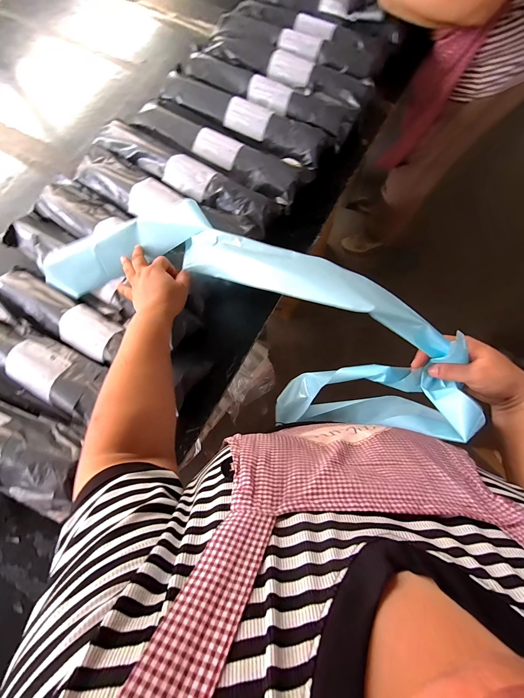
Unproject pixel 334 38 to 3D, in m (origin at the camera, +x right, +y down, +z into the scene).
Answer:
(0.180, -0.769, 0.711)

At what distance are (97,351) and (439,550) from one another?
1.727ft

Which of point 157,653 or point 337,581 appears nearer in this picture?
point 157,653

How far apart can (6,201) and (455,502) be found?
0.97 meters

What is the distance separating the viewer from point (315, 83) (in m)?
0.66

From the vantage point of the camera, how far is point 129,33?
0.80 m

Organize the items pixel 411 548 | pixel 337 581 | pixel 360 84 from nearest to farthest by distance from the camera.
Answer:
pixel 337 581 → pixel 411 548 → pixel 360 84

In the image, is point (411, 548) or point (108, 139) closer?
point (411, 548)

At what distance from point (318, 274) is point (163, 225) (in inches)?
11.82

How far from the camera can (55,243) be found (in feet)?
1.81

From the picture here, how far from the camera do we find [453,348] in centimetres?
35.2

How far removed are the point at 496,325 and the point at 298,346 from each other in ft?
2.94

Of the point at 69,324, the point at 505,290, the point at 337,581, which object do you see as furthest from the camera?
the point at 505,290

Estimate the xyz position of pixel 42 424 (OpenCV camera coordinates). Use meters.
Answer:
(-0.376, 0.129, 0.492)

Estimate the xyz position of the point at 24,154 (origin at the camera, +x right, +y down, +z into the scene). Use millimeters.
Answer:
(-570, -467, 691)

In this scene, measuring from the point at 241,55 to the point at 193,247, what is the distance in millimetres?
561

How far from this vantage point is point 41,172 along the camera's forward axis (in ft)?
2.19

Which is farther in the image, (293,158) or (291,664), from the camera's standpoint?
(293,158)

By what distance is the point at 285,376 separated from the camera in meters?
1.44

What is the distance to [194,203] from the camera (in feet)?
1.76

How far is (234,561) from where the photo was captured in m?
0.18

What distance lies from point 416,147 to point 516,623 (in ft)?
4.00

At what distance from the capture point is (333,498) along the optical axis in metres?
0.23
